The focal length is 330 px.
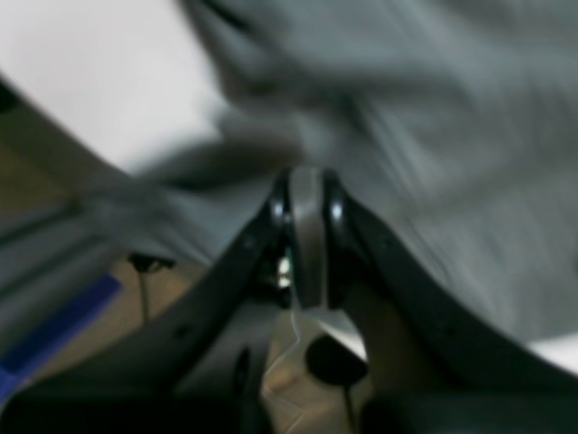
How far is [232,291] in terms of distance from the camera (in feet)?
0.227

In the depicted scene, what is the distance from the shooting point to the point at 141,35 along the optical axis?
0.435 ft

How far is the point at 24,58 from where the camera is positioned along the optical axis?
0.433 feet

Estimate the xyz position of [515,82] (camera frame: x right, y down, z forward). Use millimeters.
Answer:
(99, -59, 136)

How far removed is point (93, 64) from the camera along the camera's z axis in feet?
0.444

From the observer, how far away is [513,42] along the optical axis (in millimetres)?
130

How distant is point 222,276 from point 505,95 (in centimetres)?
14.2

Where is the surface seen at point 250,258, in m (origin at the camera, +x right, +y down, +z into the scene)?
(-0.009, 0.010, 0.079)

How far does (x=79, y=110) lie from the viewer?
139 millimetres

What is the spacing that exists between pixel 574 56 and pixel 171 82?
0.548ft

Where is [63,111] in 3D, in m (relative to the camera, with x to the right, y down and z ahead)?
(-0.089, -0.042, 0.139)

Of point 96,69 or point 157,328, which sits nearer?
point 157,328

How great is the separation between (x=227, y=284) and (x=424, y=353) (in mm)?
41

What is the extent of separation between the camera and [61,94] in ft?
0.450

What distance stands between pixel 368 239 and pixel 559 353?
167 mm

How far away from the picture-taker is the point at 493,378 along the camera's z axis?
0.045 meters

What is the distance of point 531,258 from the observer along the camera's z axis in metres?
0.154

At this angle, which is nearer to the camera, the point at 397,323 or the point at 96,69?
the point at 397,323

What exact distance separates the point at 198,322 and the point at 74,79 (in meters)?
0.124
